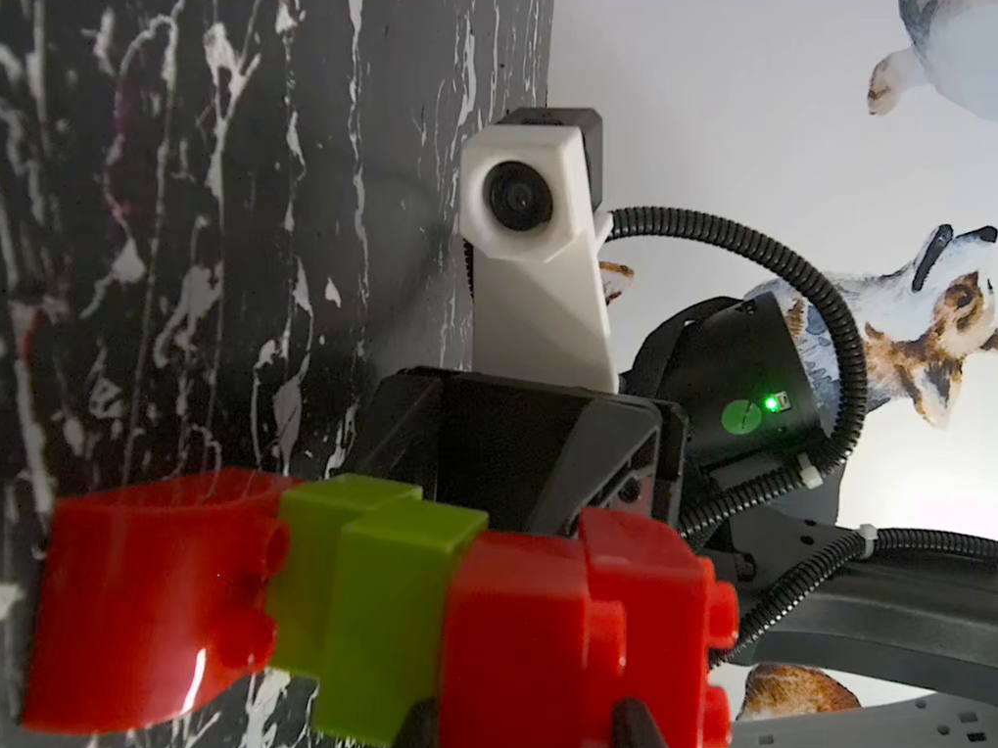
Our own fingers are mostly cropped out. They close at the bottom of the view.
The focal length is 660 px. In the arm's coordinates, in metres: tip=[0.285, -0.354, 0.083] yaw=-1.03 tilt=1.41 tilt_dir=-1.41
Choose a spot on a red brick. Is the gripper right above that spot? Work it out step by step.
Red brick: pixel (523, 663)
Where the gripper would land: (186, 667)
Gap right in the picture ≈ 0.005 m
Gap up in the picture ≈ 0.013 m
Picture right, in the arm's axes = (cos(yaw), sin(yaw)) = (cos(-1.03), sin(-1.03)) = (0.515, -0.857)
Picture up, in the arm's axes = (-sin(yaw), cos(yaw)) = (0.857, 0.515)
Move = gap right × picture right + gap up × picture up = 0.005 × (0.515, -0.857) + 0.013 × (0.857, 0.515) = (0.014, 0.002) m
Goal = tip + move = (0.285, -0.354) + (0.014, 0.002) = (0.299, -0.352) m
Length of the move = √(0.014² + 0.002²) = 0.014 m
Lined up (within 0.02 m)? 0.014 < 0.02, so yes
